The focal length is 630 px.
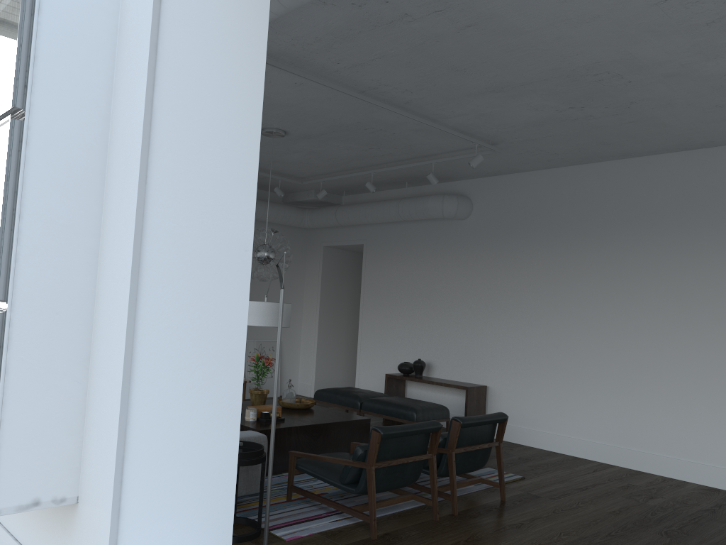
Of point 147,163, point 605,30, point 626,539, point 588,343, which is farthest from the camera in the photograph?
point 588,343

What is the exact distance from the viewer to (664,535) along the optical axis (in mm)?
4410

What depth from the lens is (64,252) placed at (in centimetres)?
261

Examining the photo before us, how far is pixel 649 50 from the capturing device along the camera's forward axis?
13.3 ft

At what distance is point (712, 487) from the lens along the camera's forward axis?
5843mm

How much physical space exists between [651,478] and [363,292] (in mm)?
4694

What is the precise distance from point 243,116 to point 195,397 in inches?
32.3

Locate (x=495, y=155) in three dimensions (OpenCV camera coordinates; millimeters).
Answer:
(1462, -1283, 6916)

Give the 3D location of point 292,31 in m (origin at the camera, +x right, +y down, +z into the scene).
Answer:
(-0.46, -1.57, 4.09)

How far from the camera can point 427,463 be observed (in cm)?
484

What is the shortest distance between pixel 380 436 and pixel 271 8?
260 cm

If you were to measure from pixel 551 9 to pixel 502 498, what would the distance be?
3.59 meters

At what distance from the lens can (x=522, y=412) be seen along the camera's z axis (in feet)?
24.1

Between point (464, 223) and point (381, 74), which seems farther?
point (464, 223)

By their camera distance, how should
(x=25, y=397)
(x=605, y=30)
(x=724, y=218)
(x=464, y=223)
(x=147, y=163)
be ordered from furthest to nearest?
(x=464, y=223), (x=724, y=218), (x=605, y=30), (x=25, y=397), (x=147, y=163)

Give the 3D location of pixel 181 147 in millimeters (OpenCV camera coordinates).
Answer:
(-496, -339, 1715)

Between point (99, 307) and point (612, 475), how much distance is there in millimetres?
5218

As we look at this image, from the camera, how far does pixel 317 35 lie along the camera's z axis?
4.12m

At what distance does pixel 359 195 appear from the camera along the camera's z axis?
381 inches

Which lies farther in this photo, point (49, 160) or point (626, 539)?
point (626, 539)

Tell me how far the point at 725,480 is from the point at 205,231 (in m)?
5.86

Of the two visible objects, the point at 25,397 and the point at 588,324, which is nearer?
the point at 25,397

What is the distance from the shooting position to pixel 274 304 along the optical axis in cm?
513
